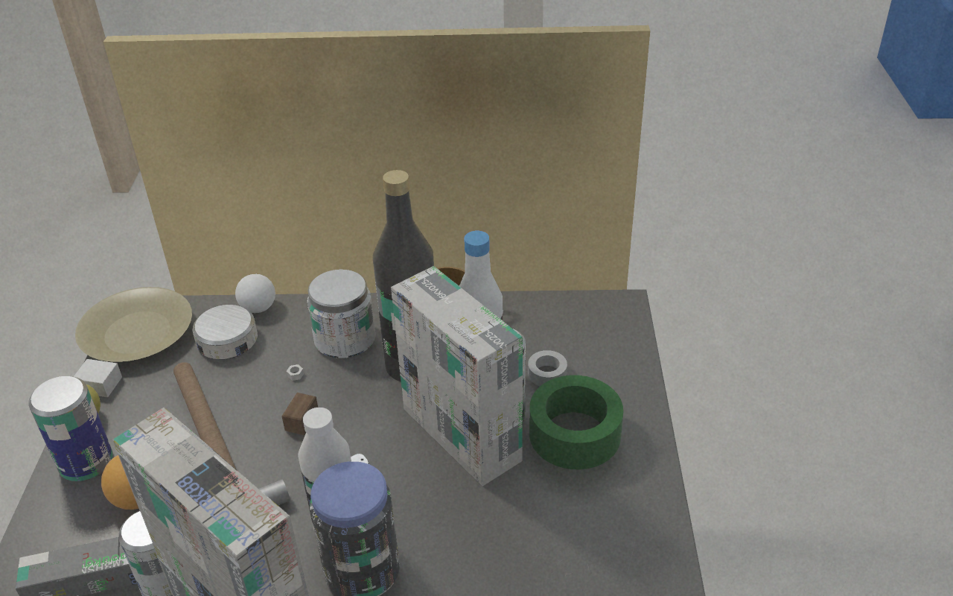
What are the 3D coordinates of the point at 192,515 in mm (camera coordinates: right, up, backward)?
(-229, -175, -793)

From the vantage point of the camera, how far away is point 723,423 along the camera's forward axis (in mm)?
2449

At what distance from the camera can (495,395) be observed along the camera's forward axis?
109.7 centimetres

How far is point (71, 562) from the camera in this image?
3.493 feet

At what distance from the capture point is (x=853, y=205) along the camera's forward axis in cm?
316.2

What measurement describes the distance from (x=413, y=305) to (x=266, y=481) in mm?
291

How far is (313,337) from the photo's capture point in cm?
135.9

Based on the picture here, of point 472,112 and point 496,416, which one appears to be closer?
point 496,416

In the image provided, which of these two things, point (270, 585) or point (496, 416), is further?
point (496, 416)

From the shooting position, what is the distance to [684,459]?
93.05 inches

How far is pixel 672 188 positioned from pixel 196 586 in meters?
2.60

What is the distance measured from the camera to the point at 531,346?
4.482 ft

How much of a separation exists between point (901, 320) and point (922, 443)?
46.1 centimetres

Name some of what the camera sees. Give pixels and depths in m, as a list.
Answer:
- jar (355, 530): 0.981 m
- box (460, 373): 1.094 m

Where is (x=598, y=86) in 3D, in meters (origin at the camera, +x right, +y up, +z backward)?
(0.187, 0.325, -1.512)

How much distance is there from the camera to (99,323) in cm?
141.1

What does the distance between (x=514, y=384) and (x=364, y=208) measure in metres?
0.65

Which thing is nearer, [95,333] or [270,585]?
[270,585]
